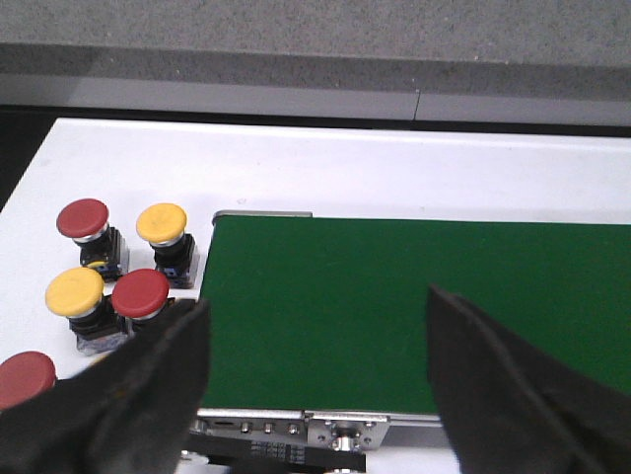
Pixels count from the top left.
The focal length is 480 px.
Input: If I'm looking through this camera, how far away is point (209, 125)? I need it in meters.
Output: Around 0.552 meters
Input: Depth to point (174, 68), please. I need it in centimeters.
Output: Around 50.5 centimeters
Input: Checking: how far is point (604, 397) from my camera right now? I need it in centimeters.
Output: Around 7.0 centimeters
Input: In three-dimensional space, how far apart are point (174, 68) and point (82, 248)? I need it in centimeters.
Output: Around 21.7 centimeters
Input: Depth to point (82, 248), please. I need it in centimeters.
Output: Around 38.7 centimeters
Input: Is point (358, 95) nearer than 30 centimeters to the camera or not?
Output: No
